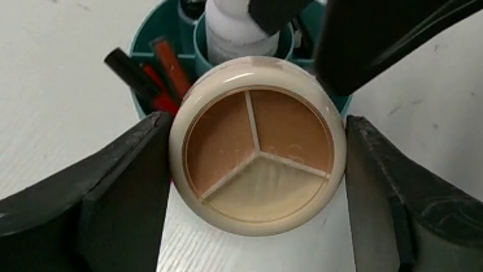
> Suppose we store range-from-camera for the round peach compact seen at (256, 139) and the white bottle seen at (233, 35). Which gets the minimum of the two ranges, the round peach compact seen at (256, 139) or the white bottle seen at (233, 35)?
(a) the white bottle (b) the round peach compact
b
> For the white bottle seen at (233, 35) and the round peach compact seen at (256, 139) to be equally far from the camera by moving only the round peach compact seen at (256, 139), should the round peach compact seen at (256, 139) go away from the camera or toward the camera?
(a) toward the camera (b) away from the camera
b
